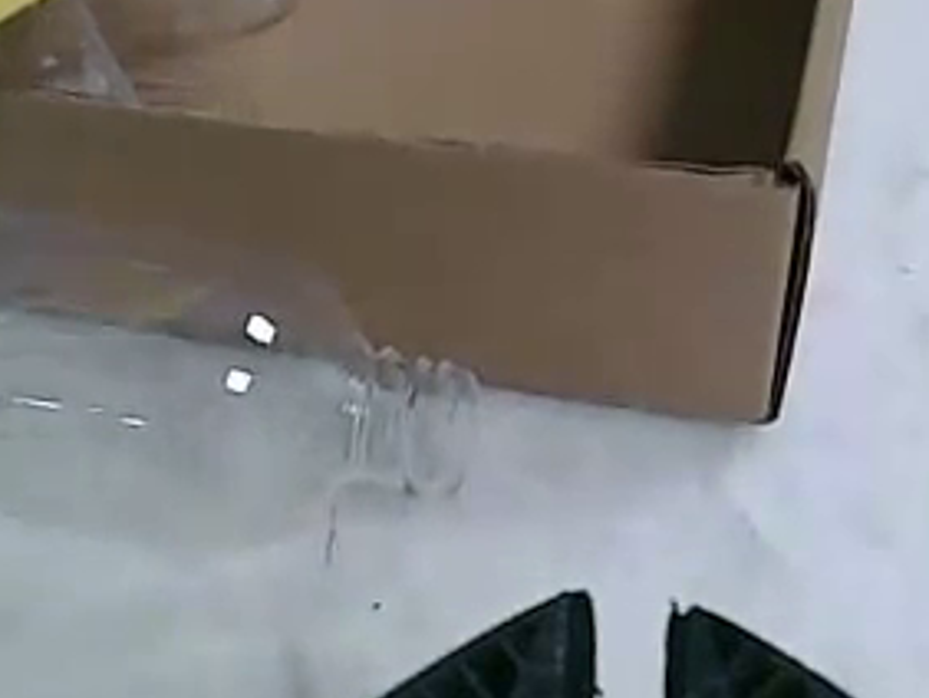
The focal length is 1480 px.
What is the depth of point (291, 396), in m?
0.226
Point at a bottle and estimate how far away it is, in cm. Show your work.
Location: (212, 426)
Edge pixels: (17, 514), (71, 236)
Apparent size = sqrt((71 - 17)^2 + (514 - 236)^2) = 283 px
Actual size: about 4.1 cm
Depth = focal length * actual size / apparent size = 1480 * 4.1 / 283 = 21.4 cm
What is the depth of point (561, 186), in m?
0.186
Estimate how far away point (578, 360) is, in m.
0.215
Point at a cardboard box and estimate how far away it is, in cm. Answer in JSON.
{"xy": [535, 116], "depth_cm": 26.1}
